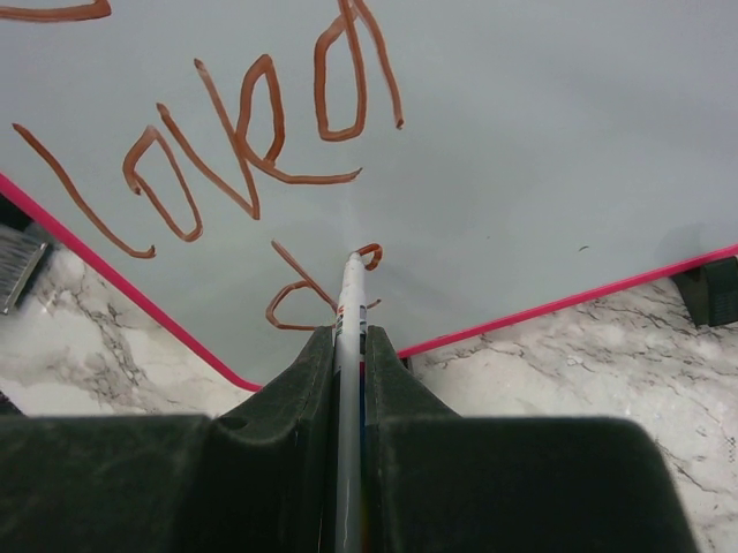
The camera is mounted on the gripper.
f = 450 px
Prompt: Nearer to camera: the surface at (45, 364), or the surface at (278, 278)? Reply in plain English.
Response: The surface at (278, 278) is closer to the camera.

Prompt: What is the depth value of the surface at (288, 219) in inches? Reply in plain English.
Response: The camera is 7 in from the surface at (288, 219).

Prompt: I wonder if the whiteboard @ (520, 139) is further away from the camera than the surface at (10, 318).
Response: No.

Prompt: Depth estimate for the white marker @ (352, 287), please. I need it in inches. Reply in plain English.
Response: The camera is 6 in from the white marker @ (352, 287).

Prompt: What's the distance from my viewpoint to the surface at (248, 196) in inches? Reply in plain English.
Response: Maybe 7 in.

